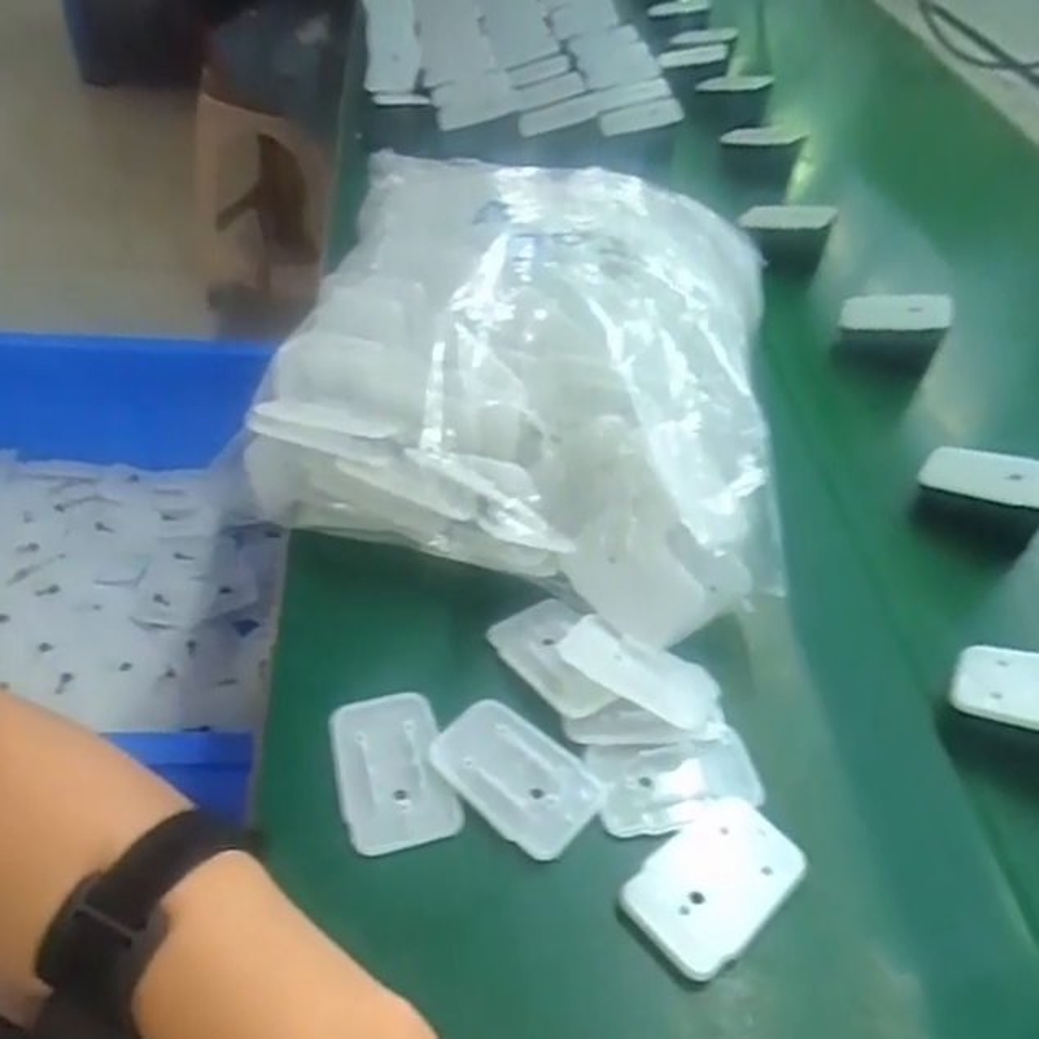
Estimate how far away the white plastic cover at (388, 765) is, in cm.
37.3
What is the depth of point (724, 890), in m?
0.341
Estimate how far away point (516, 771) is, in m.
0.369
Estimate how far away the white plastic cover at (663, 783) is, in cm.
37.5
